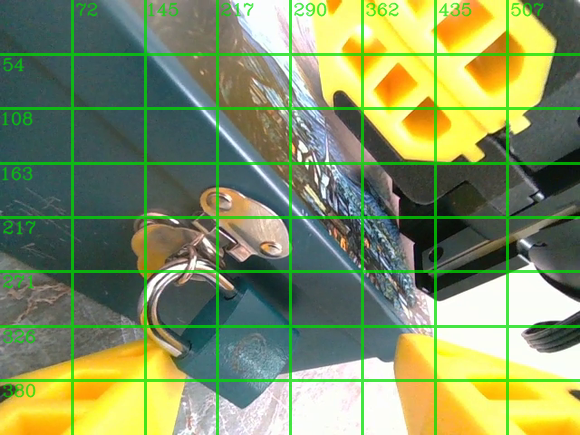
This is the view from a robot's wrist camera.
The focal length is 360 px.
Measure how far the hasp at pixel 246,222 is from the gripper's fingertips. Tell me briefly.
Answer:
Distance from the claw tips to the hasp at pixel 246,222 is estimated at 4.2 cm.
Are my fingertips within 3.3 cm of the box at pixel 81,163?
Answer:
No
